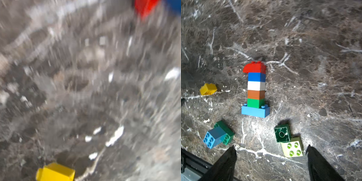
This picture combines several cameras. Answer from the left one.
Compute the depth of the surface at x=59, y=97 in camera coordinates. About 7.9in.
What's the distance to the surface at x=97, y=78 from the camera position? About 7.9in.
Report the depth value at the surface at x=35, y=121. About 7.8in.
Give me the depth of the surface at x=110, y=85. About 7.9in.
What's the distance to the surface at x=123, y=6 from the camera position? About 8.2in.
